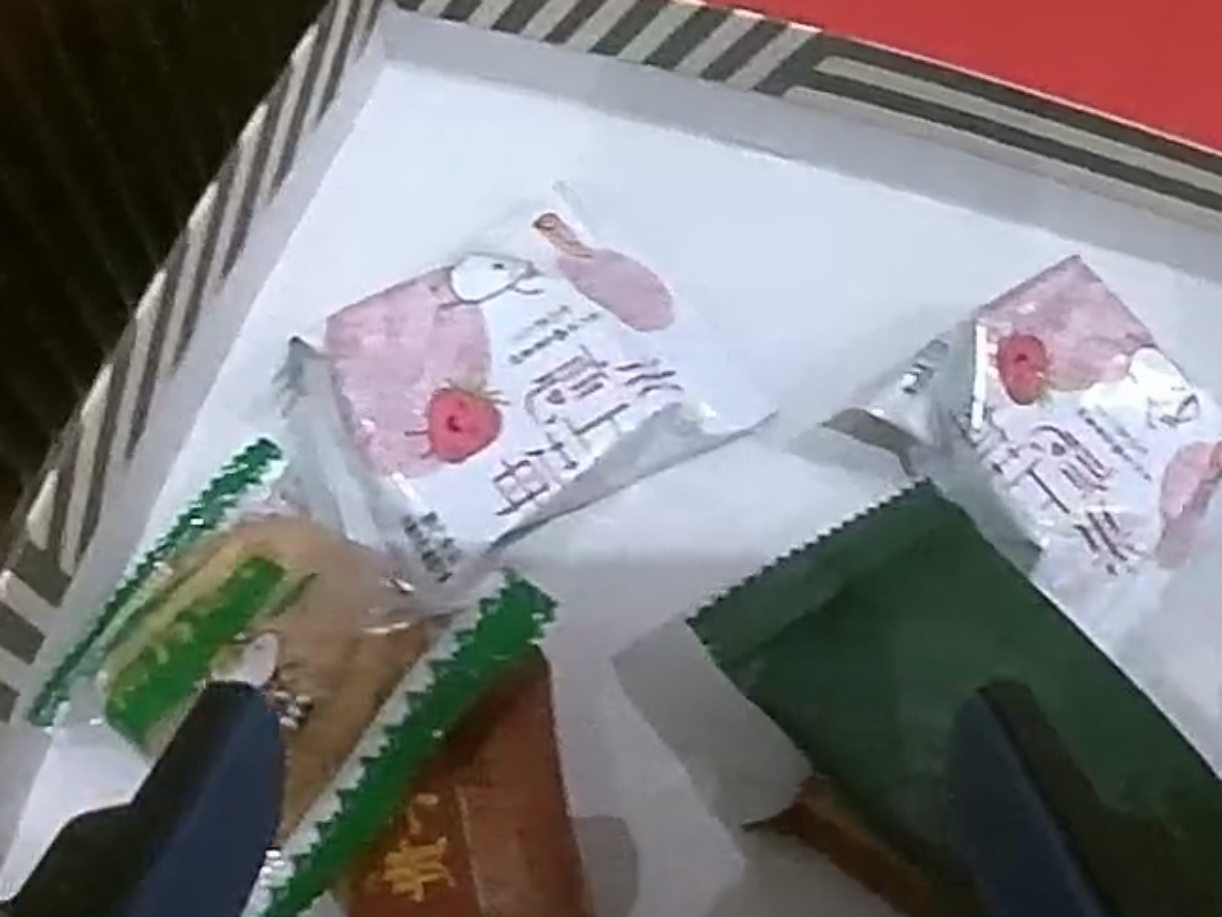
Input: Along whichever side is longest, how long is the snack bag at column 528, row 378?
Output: ~75mm.
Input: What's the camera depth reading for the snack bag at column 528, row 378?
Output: ~202mm.
